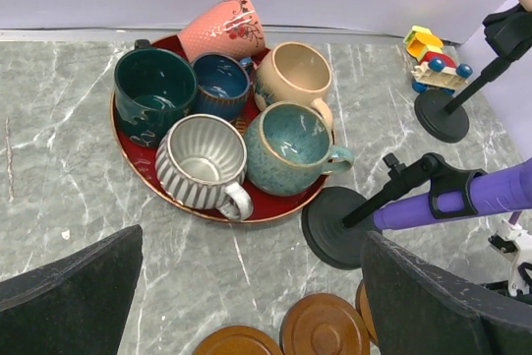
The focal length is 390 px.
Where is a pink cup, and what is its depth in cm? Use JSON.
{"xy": [229, 29], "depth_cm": 49.5}
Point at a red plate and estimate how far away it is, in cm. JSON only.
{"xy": [270, 208], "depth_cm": 48.5}
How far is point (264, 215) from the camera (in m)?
0.477
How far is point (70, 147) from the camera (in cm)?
44.6
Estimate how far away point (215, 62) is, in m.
0.494
